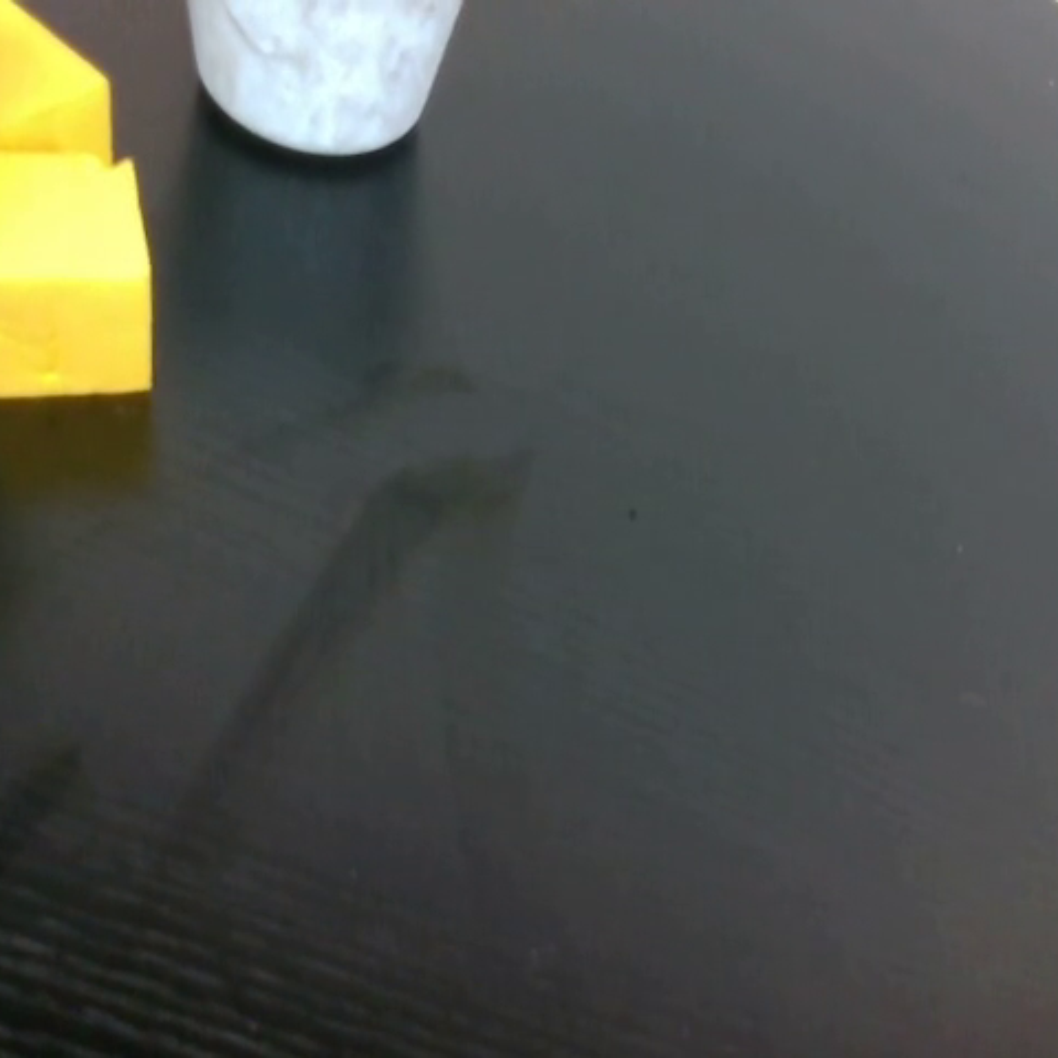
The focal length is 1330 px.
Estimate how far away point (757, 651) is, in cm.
31.3
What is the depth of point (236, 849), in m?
0.25
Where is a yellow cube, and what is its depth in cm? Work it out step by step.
Pixel: (58, 303)
Opposite edges: (57, 155), (57, 395)
Size in the image = 395 − 155 = 240 px
Physical size ≈ 5.0 cm
Depth = focal length × physical size ÷ size in the image = 1330 × 5.0 ÷ 240 = 27.7 cm
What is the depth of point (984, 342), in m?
0.40
